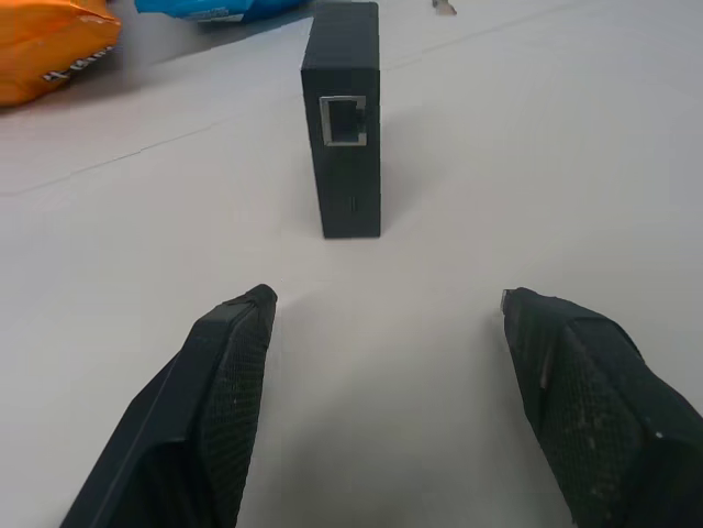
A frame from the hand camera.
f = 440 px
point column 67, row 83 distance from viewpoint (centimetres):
24.8
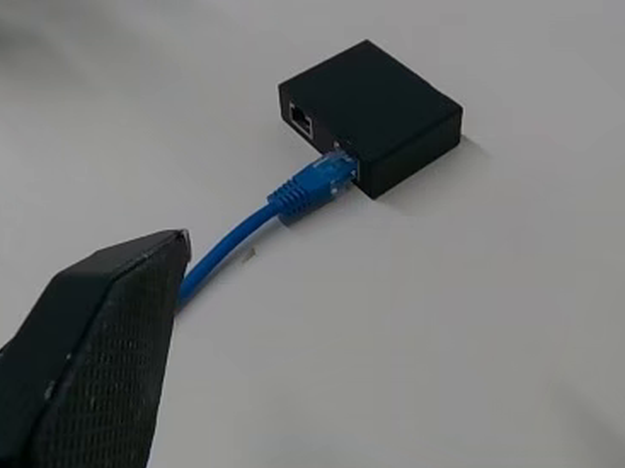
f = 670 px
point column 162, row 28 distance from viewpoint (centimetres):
30.2
